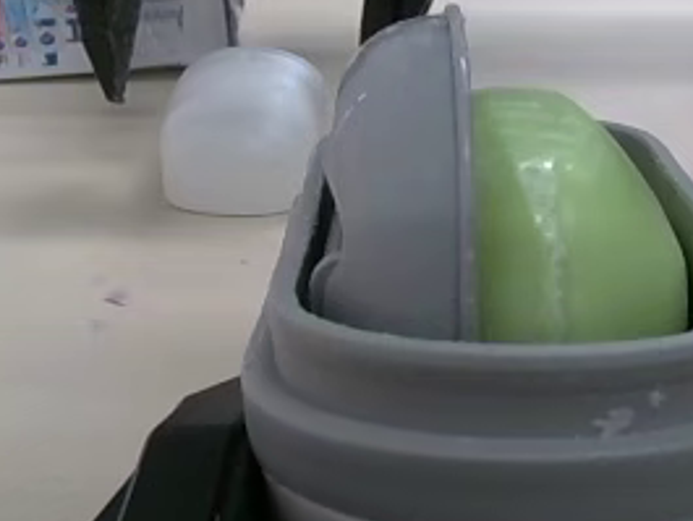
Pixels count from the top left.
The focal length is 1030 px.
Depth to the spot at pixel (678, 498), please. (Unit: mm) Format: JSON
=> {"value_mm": 64}
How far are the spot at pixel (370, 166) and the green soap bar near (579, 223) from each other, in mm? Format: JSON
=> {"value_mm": 16}
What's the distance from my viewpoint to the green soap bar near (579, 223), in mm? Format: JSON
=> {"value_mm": 73}
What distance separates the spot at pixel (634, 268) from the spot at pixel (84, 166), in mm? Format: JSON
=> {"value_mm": 231}
